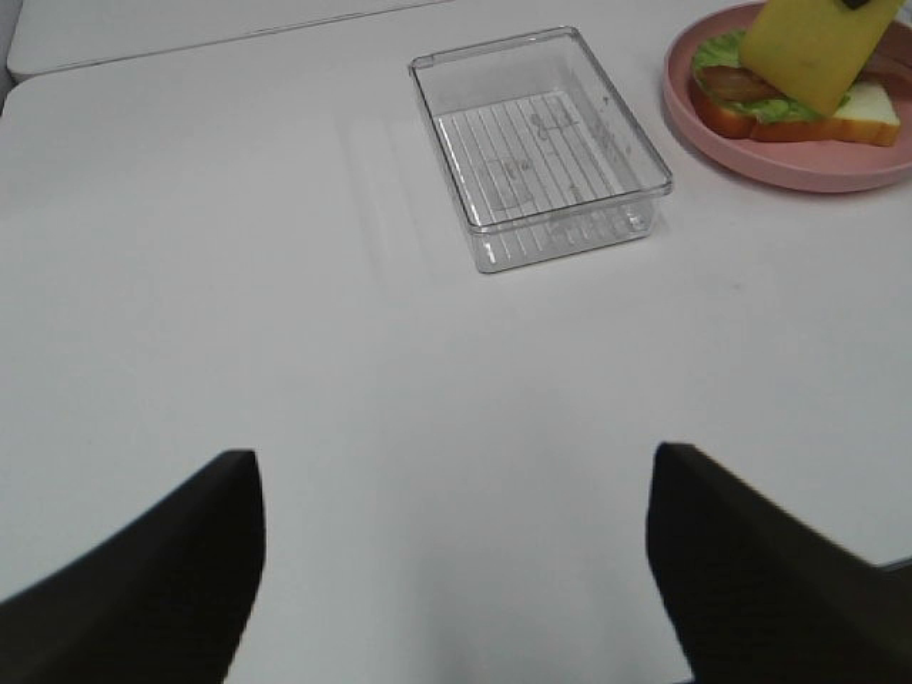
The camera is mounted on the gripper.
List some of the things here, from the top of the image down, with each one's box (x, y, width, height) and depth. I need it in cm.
yellow sponge: [740, 0, 163, 117], 48.5 cm
pink plate: [663, 3, 249, 189], 50.1 cm
green lettuce leaf: [691, 30, 130, 94], 55.2 cm
bacon strip: [697, 66, 87, 37], 51.8 cm
bread slice: [690, 80, 211, 67], 50.1 cm

